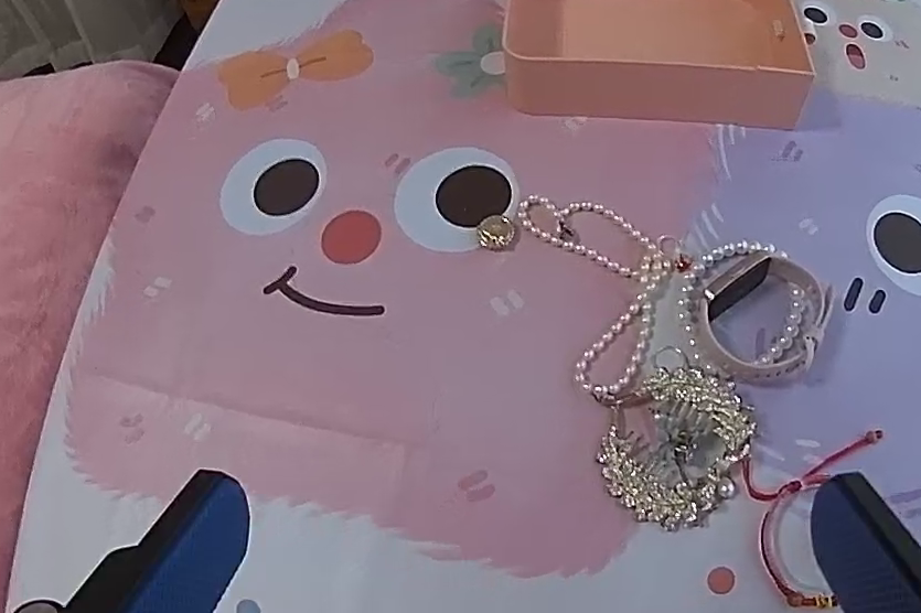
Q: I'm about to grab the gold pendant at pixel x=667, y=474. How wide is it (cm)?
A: 6.1
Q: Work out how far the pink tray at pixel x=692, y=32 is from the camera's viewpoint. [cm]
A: 43.2
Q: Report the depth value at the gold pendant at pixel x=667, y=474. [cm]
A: 29.5
